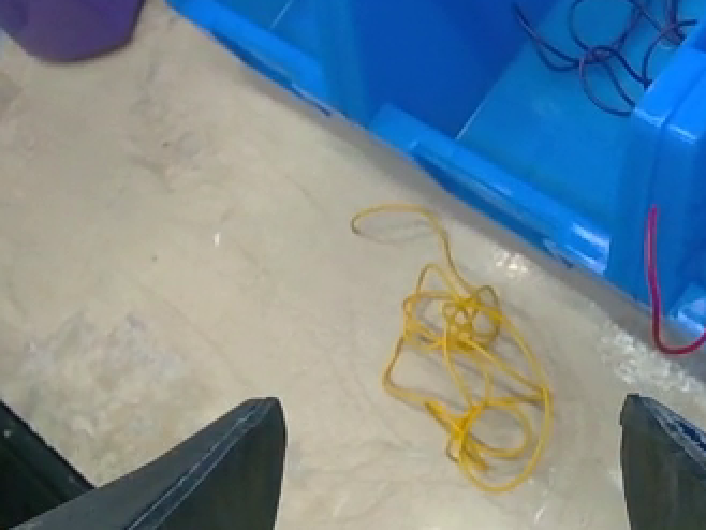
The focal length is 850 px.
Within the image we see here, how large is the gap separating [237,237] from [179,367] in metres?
0.074

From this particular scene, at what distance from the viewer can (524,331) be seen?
0.349 metres

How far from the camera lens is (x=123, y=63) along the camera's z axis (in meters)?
0.559

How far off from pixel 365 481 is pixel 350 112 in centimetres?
15.8

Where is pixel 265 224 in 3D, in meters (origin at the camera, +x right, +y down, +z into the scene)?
(-0.044, -0.021, 0.447)

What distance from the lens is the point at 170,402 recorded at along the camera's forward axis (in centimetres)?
44.0

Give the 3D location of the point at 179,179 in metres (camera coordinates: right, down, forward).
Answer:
(-0.096, -0.048, 0.494)

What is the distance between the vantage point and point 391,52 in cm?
34.6

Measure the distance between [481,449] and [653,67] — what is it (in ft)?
0.585

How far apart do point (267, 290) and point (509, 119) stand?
0.147m

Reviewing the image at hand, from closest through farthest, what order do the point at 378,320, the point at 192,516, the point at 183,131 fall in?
the point at 192,516 → the point at 378,320 → the point at 183,131

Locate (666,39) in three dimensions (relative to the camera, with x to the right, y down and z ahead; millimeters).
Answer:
(135, -97, 356)

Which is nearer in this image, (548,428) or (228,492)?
(228,492)

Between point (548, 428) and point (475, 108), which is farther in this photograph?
point (475, 108)

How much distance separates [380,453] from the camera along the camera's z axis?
366mm

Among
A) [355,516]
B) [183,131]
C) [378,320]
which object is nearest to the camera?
[355,516]

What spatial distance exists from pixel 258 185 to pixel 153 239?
7.3cm

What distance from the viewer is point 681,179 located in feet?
0.751

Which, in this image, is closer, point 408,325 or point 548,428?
point 548,428

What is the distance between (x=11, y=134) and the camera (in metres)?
0.596

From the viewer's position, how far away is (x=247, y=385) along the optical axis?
41.8 cm

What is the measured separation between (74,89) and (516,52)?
31.4 cm

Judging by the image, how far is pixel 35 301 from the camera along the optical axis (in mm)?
523
